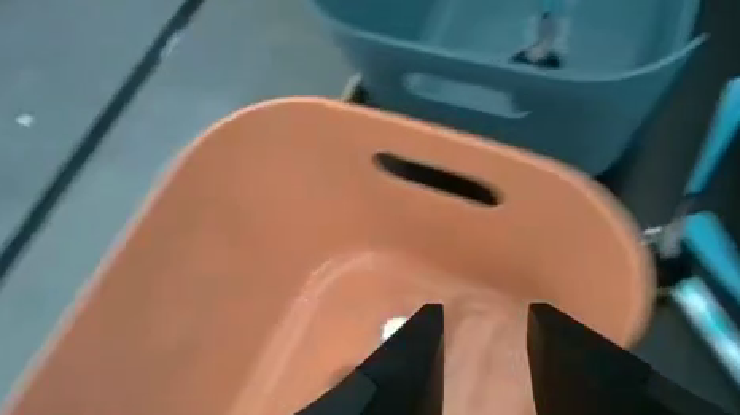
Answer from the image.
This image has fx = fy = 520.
Operator: side-to-side offset of the orange bin at (320, 261) from fingertips
(Unit: metres) Answer in a sentence.
Robot: The horizontal offset in the image from the tool tip to the orange bin at (320, 261) is 0.077 m to the left.
Operator: How far off is the orange bin at (320, 261) from whoever took this picture in metres? Answer in a sentence.
Robot: The range from the camera to the orange bin at (320, 261) is 0.299 m.
